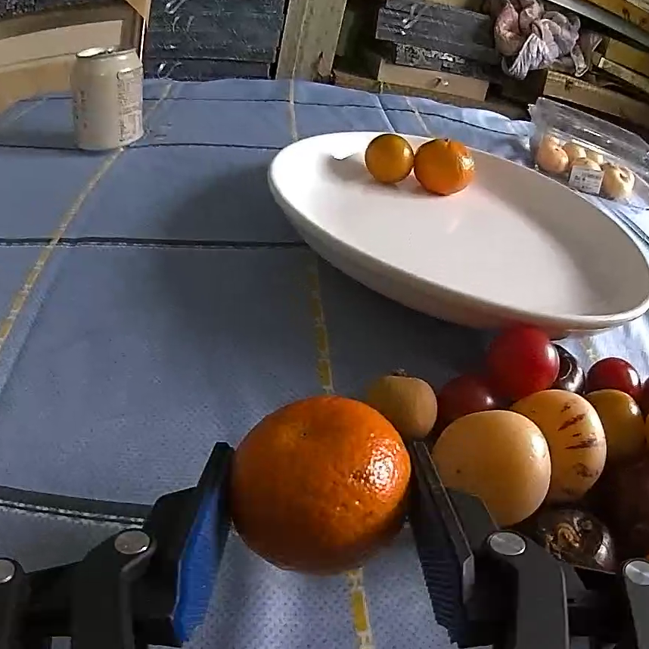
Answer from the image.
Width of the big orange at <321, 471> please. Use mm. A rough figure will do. 40
